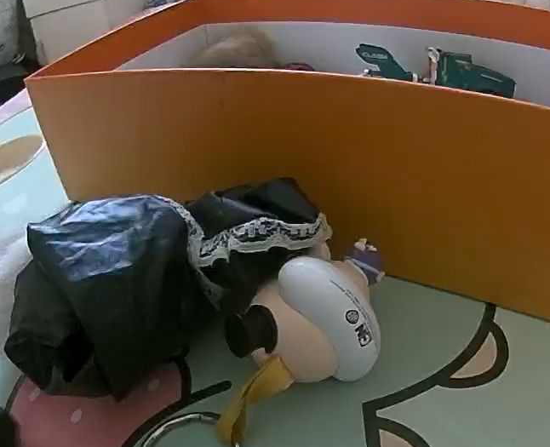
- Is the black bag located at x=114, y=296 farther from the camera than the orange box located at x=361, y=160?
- No.
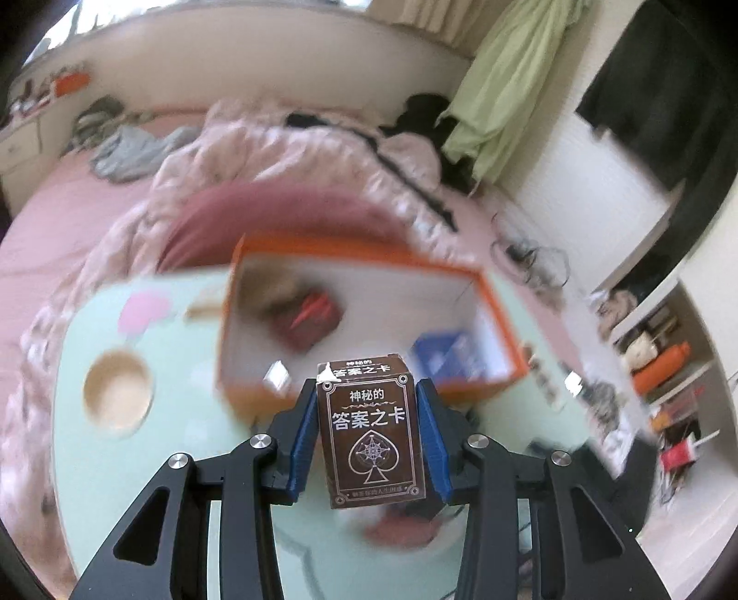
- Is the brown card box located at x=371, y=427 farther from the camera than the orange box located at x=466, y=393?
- No.
